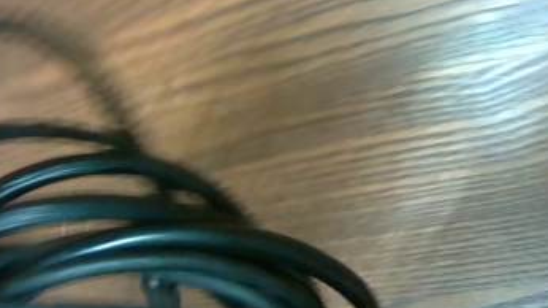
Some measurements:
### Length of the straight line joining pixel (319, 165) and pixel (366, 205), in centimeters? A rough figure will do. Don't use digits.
three centimetres

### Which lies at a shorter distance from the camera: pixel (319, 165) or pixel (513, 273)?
pixel (513, 273)

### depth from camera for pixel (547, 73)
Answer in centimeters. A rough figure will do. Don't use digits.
nineteen centimetres

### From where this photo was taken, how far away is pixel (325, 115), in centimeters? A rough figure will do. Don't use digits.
twenty-four centimetres

